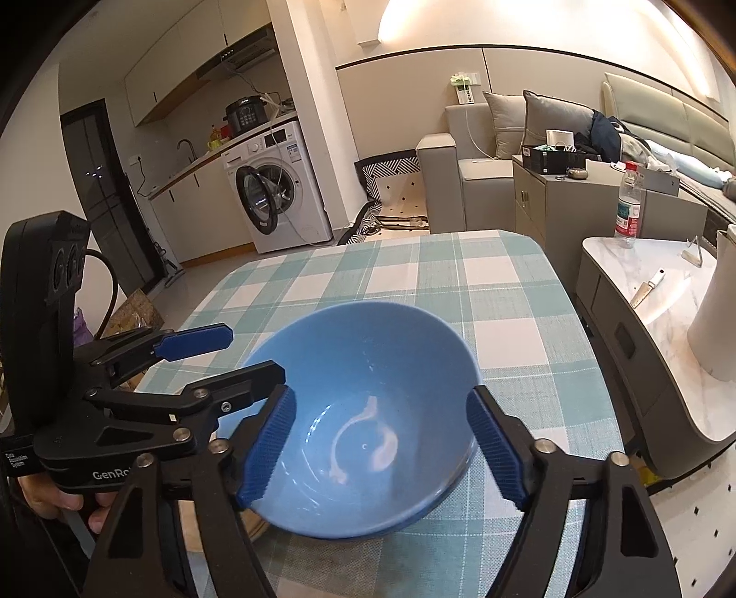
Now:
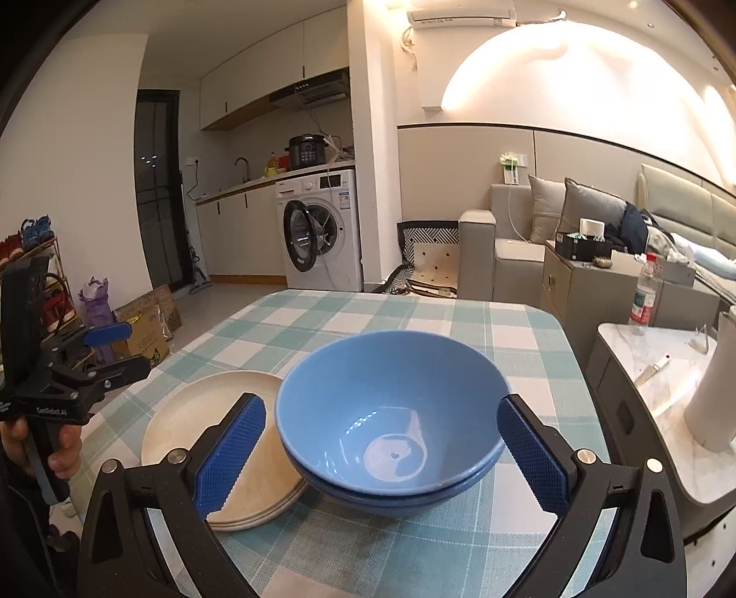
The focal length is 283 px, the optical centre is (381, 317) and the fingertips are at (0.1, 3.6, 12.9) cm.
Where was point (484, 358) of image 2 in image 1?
[448, 328]
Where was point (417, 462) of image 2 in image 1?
[390, 450]
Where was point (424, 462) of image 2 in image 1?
[397, 450]
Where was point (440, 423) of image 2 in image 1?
[411, 402]
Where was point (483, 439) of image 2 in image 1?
[460, 418]
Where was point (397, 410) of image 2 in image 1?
[362, 395]
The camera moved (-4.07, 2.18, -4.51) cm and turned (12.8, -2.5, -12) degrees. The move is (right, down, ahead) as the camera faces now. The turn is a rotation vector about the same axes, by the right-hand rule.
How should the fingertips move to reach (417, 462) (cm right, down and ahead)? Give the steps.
Same point in image 1: (390, 450)
Lens distortion: large, but it has little effect on this depth
Without the rotation = (390, 450) rotated by (-12.8, 2.5, 12) degrees = (365, 538)
Disparity in y = 538 - 462 = 76 px
Pixels from centre = 538 - 317 = 221 px
Depth = (focal length × move down - pixels from centre × move ahead) / disparity = (283 × 2.18 - 221 × (-4.51)) / 76 = (616.94 - (-996.71)) / 76 = 1613.65 / 76 = 21.2 cm
Right of the camera ≈ 3.0 cm
Down from the camera ≈ 12.1 cm
From the fingertips = (right, down, depth) - fingertips = (3.0, 12.1, 21.2) - (0.1, 3.6, 12.9) = (2.9, 8.5, 8.3) cm
Between the fingers? no
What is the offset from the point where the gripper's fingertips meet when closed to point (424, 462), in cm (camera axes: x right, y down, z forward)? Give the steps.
Same point in image 1: (397, 450)
Lens distortion: large, but it has little effect on this depth
Without the rotation = (397, 450) rotated by (-12.8, 2.5, 12) degrees = (373, 540)
Disparity in y = 540 - 462 = 78 px
Pixels from centre = 540 - 317 = 223 px
Depth = (focal length × move down - pixels from centre × move ahead) / disparity = (283 × 2.18 - 223 × (-4.51)) / 78 = (616.94 - (-1005.73)) / 78 = 1622.67 / 78 = 20.8 cm
Right of the camera ≈ 3.5 cm
Down from the camera ≈ 11.9 cm
From the fingertips = (right, down, depth) - fingertips = (3.5, 11.9, 20.8) - (0.1, 3.6, 12.9) = (3.4, 8.3, 7.9) cm
Between the fingers? no
